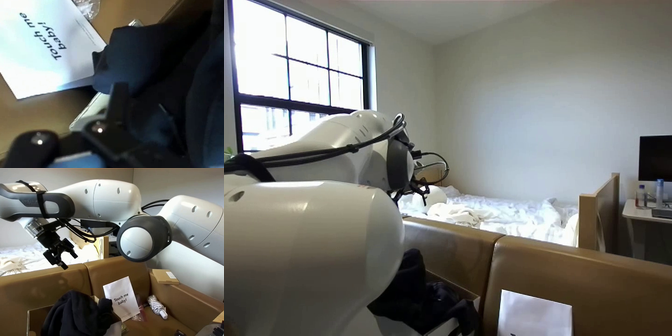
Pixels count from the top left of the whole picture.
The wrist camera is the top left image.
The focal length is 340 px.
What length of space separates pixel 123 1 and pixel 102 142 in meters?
0.703

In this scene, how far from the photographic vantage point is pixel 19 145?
112 millimetres

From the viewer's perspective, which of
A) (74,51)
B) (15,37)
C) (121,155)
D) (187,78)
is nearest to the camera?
(121,155)

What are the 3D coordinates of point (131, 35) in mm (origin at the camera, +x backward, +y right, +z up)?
(-475, 27, 69)

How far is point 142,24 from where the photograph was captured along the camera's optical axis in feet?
2.450

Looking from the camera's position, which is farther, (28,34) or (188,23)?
(28,34)

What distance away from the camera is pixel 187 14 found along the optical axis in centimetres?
50.6

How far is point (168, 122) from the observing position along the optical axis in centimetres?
47.9

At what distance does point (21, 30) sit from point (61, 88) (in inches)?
5.43

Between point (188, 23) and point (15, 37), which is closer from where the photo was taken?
point (188, 23)

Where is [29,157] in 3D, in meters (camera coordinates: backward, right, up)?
(-0.105, -0.024, -0.022)

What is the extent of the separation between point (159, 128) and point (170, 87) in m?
0.061

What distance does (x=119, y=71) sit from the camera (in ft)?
1.617

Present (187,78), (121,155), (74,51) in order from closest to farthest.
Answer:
1. (121,155)
2. (187,78)
3. (74,51)

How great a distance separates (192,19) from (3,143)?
1.058 feet

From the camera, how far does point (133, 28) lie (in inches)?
18.66

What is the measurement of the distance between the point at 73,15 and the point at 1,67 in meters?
0.272

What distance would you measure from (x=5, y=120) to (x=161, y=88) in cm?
22.6

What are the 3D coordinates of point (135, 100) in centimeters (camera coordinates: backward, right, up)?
(-52.2, 3.7, -2.5)

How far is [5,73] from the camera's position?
0.557m

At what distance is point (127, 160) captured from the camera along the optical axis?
9.4cm

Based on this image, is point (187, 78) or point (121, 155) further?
point (187, 78)

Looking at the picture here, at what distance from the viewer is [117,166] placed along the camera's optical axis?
0.099m
